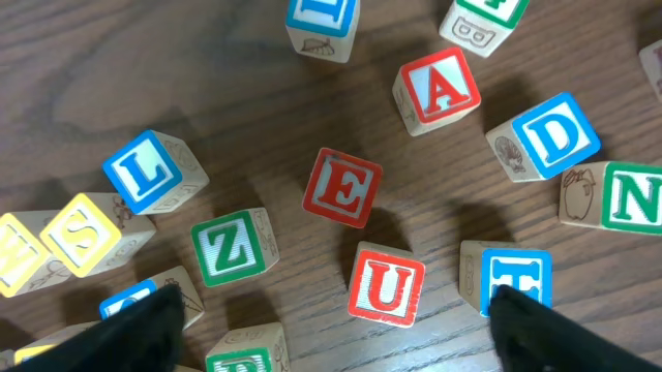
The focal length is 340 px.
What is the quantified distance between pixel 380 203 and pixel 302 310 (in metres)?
0.071

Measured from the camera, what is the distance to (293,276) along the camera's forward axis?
0.181 m

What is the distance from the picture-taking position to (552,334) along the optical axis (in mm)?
69

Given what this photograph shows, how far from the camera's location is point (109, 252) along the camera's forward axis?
0.517ft

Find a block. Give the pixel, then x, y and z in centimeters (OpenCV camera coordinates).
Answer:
(441, 92), at (4.8, -4.2, 15.0)

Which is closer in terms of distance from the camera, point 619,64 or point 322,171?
point 322,171

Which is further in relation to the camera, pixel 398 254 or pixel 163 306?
pixel 398 254

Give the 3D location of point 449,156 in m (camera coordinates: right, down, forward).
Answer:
(0.062, -0.016, 0.179)

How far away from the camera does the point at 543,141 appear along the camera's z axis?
0.147 metres

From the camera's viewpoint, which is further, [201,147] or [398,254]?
[201,147]

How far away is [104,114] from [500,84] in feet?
0.724

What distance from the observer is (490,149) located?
0.178 meters

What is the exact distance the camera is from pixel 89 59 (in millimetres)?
192

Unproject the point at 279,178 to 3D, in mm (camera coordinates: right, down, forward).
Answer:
(-29, -4, 184)

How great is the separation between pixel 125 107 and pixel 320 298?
0.502 ft

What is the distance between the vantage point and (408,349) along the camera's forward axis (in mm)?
177

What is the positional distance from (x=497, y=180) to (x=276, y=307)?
0.447ft

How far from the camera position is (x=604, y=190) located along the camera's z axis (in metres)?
0.145
